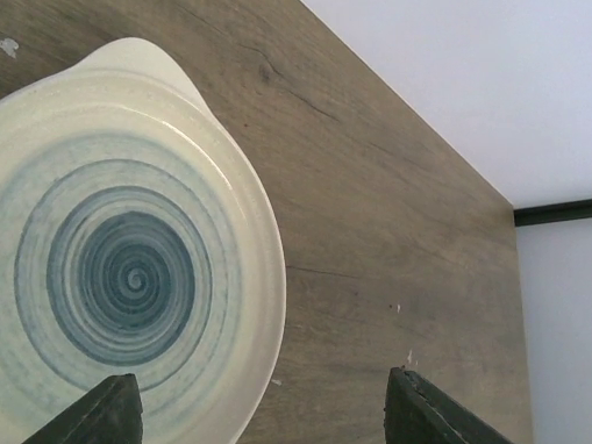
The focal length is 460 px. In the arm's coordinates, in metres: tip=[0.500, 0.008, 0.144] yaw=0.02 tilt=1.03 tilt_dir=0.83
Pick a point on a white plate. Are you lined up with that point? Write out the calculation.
White plate: pixel (88, 236)
Going straight down, the gripper lands at: (27, 375)
Offset right in the picture ≈ 0.020 m
Offset up in the picture ≈ 0.058 m
Picture right, in the arm's axes = (cos(yaw), sin(yaw)) = (cos(0.02), sin(0.02)) = (1.000, 0.020)
Picture up, in the arm's axes = (-sin(yaw), cos(yaw)) = (-0.020, 1.000)
Move = offset right * picture right + offset up * picture up = 0.020 * (1.000, 0.020) + 0.058 * (-0.020, 1.000) = (0.019, 0.058) m
Target = tip + move = (0.500, 0.008) + (0.019, 0.058) = (0.519, 0.066) m
Distance to move = sqrt(0.019^2 + 0.058^2) = 0.061 m
Lined up (within 0.02 m)? 0.061 >= 0.02, so no
